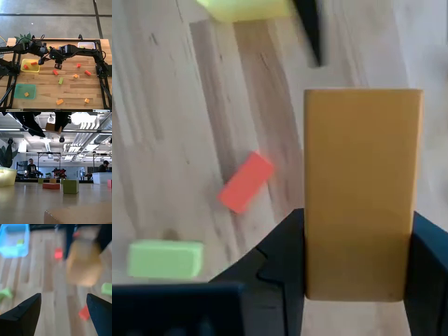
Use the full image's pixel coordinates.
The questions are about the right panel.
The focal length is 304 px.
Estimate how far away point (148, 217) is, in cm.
30.7
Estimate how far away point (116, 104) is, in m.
0.304
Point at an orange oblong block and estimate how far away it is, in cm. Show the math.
Location: (362, 168)
Edge pixels: (363, 89), (363, 301)
Span in pixels = 301 - 89 = 212 px
True span ≈ 5.9 cm
Depth = focal length × true span / span in pixels = 304 × 5.9 / 212 = 8.5 cm
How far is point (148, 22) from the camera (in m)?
0.308
